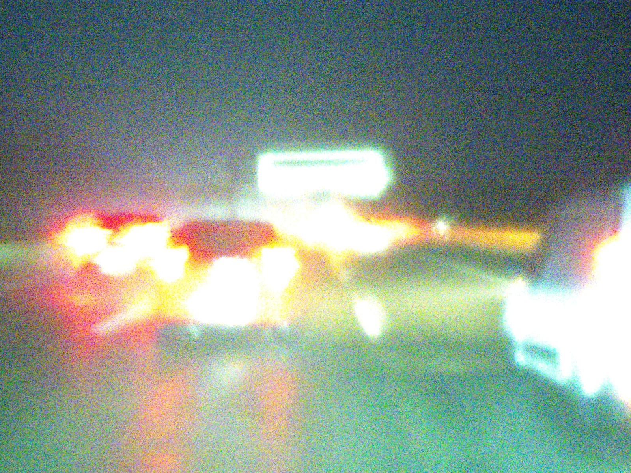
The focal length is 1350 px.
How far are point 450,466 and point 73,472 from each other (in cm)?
232

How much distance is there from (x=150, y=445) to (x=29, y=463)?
103 cm

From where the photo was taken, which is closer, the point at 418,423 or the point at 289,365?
the point at 418,423

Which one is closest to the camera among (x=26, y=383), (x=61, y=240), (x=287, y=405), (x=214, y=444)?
(x=214, y=444)

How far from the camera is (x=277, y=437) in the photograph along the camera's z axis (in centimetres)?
954

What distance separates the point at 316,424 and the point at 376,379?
9.60 ft

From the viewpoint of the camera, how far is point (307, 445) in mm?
9117

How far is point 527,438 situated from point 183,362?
547 centimetres

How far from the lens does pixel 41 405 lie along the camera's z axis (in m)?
10.9

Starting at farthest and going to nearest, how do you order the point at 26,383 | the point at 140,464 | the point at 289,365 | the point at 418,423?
the point at 289,365
the point at 26,383
the point at 418,423
the point at 140,464

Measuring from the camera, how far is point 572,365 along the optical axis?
9.76 metres

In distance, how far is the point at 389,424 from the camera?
33.2ft

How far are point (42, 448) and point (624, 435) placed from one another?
3.84m

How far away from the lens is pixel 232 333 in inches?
556

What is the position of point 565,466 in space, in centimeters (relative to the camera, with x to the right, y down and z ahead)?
(158, 145, 856)

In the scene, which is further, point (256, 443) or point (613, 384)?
point (256, 443)

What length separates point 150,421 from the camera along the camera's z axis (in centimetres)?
1029

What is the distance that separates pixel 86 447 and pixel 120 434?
1.55 ft

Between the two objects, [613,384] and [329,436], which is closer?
[613,384]

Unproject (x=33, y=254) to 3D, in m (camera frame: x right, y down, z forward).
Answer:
(-5.64, 0.36, 26.98)

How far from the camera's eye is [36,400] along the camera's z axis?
11240 mm

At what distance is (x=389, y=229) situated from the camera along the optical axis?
69129mm

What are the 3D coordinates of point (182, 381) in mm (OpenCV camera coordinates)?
(-1385, 1506, 14104)
